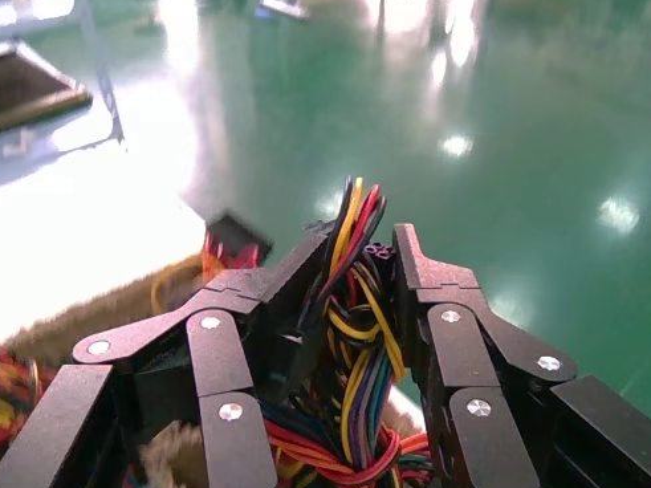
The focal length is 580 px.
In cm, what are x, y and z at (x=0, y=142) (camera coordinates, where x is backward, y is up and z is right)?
(-156.3, 27.8, -88.7)

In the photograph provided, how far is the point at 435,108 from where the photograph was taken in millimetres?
2593

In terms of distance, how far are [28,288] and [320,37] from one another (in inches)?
115.06

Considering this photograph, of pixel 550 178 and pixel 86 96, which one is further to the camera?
pixel 550 178

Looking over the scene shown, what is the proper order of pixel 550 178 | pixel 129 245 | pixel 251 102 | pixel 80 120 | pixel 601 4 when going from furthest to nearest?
pixel 601 4
pixel 251 102
pixel 550 178
pixel 80 120
pixel 129 245

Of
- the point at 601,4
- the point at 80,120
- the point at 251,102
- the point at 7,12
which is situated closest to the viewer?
the point at 7,12

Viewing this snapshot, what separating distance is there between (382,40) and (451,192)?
5.081 ft

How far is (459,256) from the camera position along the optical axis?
5.945 ft

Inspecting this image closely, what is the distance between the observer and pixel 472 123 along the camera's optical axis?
2475mm

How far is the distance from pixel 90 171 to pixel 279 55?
2426 mm

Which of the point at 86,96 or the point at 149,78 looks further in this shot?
the point at 149,78

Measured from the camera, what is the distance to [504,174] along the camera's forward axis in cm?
216.0

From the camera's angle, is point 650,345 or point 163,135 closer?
point 650,345

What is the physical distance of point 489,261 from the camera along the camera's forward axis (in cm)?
178.5

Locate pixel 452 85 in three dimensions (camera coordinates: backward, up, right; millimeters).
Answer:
(-2782, 767, 615)

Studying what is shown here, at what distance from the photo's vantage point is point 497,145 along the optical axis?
91.43 inches

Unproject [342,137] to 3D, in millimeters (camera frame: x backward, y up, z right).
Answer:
(-2442, 452, 73)

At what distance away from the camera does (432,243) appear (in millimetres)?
1868

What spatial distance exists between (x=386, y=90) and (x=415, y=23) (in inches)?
37.52

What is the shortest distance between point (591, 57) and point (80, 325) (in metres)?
3.297

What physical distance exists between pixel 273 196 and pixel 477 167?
0.783 m

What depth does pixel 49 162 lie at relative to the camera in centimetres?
155.5

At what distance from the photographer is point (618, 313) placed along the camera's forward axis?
1.603m
